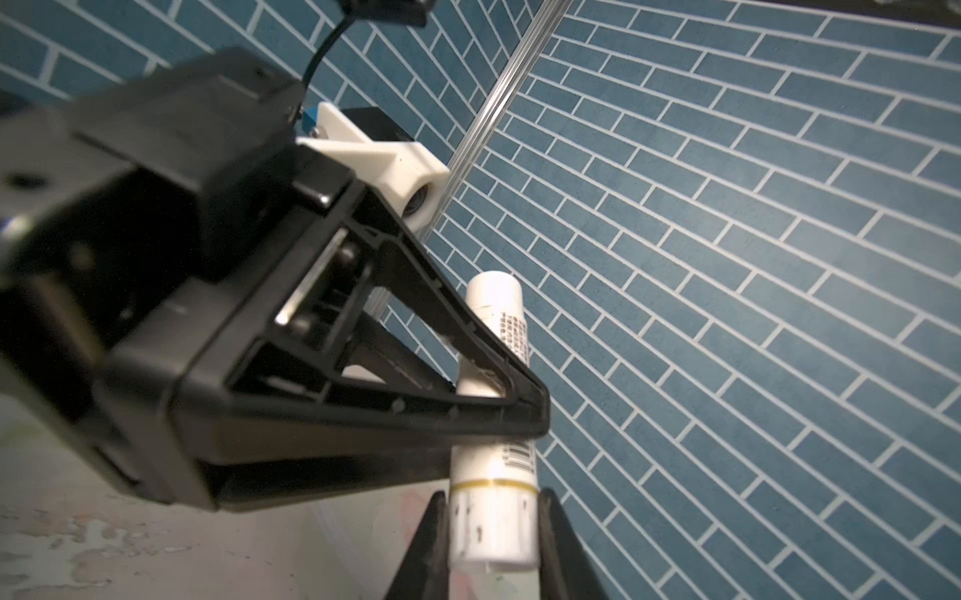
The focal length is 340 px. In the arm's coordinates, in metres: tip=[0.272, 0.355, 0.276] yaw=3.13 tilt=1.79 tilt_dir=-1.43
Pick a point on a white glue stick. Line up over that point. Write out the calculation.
White glue stick: pixel (494, 499)
Spot straight below the gripper: (485, 508)
Gap right in the picture ≈ -0.004 m
Gap up in the picture ≈ -0.009 m, after correcting for the viewing angle (in raw pixels, the point is above the landing spot)
Picture right, in the arm's axes = (cos(yaw), sin(yaw)) = (cos(3.13), sin(3.13)) = (-1.000, 0.012)
Picture up, in the arm's axes = (-sin(yaw), cos(yaw)) = (-0.012, -1.000)
Move = gap right × picture right + gap up × picture up = -0.004 × (-1.000, 0.012) + (-0.009) × (-0.012, -1.000) = (0.004, 0.009) m
Target = tip + move = (0.272, 0.355) + (0.004, 0.009) = (0.276, 0.364) m
Length of the move = √(0.004² + 0.009²) = 0.010 m
Lined up to begin with (within 0.02 m)? 0.010 < 0.02, so yes
